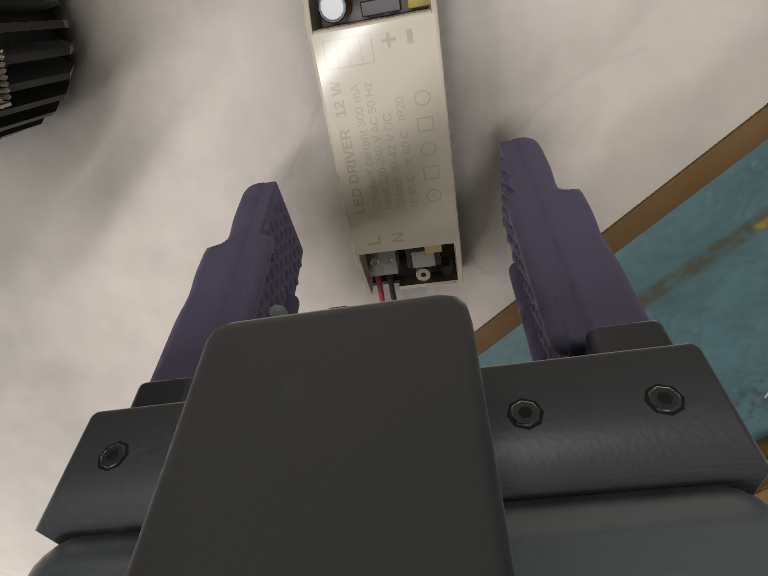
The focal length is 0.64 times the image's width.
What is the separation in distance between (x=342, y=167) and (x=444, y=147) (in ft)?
0.11

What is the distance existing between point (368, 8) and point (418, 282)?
0.09 m

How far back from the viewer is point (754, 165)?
36.08 inches

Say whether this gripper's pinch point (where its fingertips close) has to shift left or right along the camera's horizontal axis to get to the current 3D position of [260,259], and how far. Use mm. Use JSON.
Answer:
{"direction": "left", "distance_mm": 33}

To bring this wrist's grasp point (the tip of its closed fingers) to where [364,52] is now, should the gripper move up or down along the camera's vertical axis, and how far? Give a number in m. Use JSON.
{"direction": "up", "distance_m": 0.040}

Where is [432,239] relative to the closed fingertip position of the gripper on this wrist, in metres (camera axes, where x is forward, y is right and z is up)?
(0.015, 0.014, -0.011)

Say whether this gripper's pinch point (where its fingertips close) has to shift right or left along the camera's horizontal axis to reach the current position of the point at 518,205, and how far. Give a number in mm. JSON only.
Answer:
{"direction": "right", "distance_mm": 29}

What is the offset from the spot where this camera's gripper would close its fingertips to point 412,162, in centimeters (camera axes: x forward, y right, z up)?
(0.3, 0.6, 1.2)

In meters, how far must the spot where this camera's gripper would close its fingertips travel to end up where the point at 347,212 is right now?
0.02

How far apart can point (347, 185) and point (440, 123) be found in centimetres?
3.5

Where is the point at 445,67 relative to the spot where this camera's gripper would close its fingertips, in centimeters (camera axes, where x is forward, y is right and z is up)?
(1.0, 1.8, 4.6)

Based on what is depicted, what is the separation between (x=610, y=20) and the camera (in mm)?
157

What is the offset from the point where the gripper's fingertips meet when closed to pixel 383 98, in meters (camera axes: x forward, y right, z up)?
(-0.006, -0.003, 0.029)

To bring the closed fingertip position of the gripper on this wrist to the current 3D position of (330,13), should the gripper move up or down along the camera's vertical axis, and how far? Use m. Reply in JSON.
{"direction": "up", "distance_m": 0.050}

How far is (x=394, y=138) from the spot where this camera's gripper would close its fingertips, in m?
0.02

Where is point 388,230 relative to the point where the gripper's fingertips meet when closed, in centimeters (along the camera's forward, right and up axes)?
(1.5, -0.1, -0.8)

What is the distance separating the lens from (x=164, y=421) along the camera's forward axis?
79 mm

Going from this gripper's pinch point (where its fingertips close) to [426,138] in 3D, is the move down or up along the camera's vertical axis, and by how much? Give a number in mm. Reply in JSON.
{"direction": "up", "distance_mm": 19}

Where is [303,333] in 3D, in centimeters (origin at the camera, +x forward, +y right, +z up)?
(5.6, -0.9, -0.5)

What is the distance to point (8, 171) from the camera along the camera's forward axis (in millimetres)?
193
